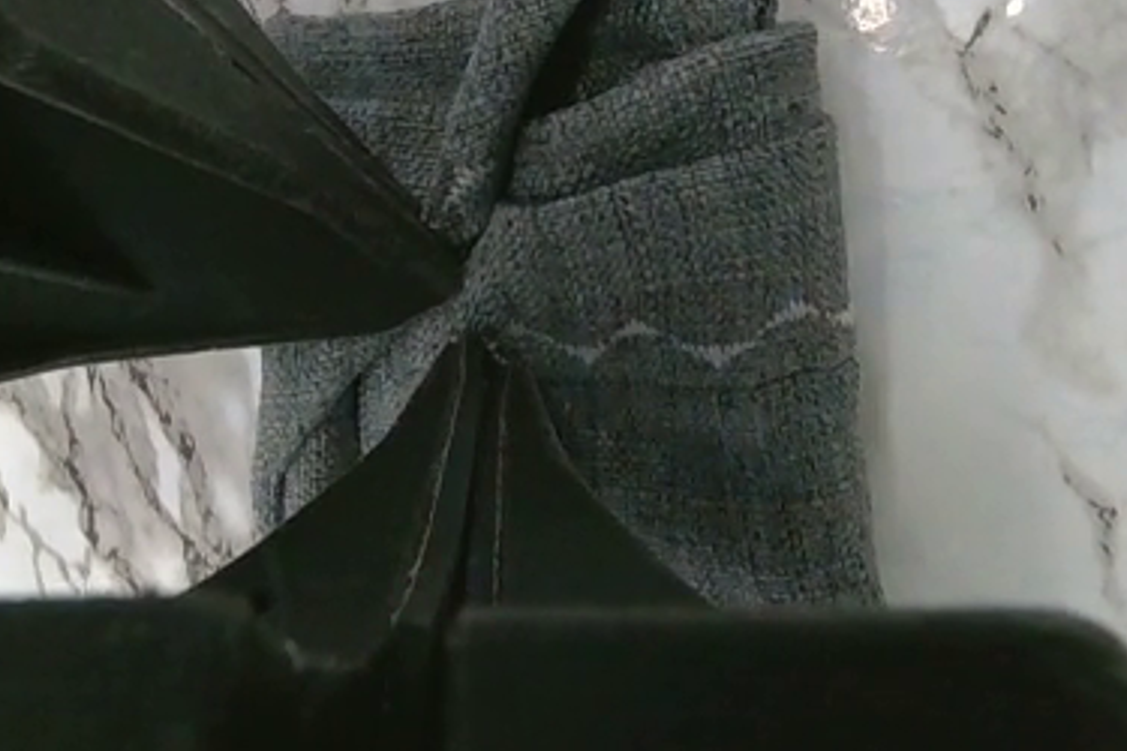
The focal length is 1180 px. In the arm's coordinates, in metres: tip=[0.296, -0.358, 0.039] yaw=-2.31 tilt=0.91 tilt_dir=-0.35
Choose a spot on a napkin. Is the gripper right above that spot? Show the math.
Napkin: at (674, 220)
Going straight down, the gripper lands at: (563, 374)
Offset right in the picture ≈ 0.021 m
Offset up in the picture ≈ 0.022 m
Picture right, in the arm's axes = (cos(yaw), sin(yaw)) = (cos(-2.31), sin(-2.31)) = (-0.674, -0.739)
Picture up, in the arm's axes = (-sin(yaw), cos(yaw)) = (0.739, -0.674)
Move = offset right * picture right + offset up * picture up = 0.021 * (-0.674, -0.739) + 0.022 * (0.739, -0.674) = (0.002, -0.030) m
Goal = tip + move = (0.296, -0.358) + (0.002, -0.030) = (0.298, -0.388) m
Length of the move = sqrt(0.002^2 + (-0.030)^2) = 0.030 m
Lined up (within 0.02 m)? 0.030 >= 0.02, so no
